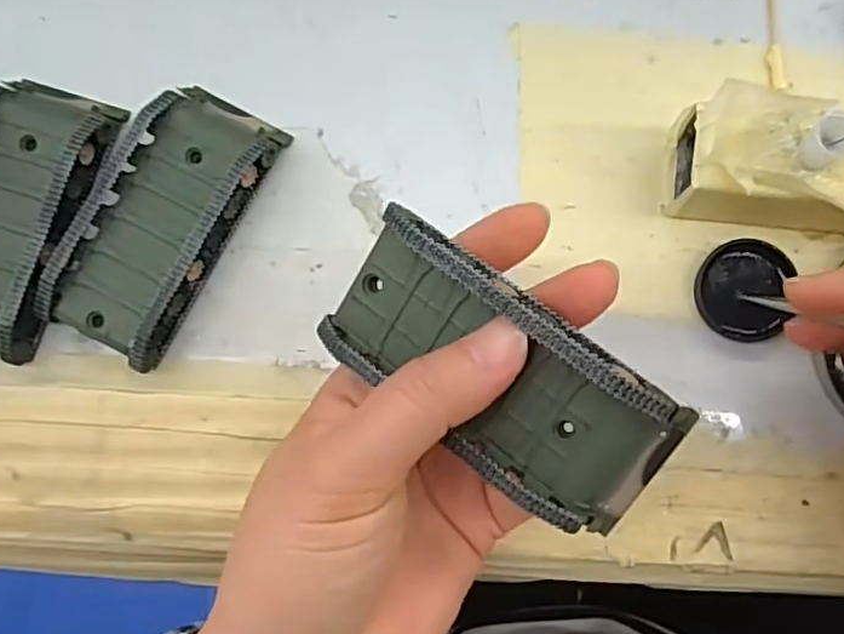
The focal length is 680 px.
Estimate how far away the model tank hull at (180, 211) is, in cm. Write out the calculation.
Edge pixels: (229, 102), (88, 337)
True span ≈ 9.6 cm
Span in pixels = √((229 − 88)² + (337 − 102)²) = 274 px
Distance = focal length × true span ÷ span in pixels = 680 × 9.6 ÷ 274 = 23.8 cm
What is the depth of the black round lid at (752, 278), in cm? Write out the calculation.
Edge pixels: (744, 238), (744, 343)
True span ≈ 3.7 cm
Span in pixels = 343 − 238 = 105 px
Distance = focal length × true span ÷ span in pixels = 680 × 3.7 ÷ 105 = 24.0 cm
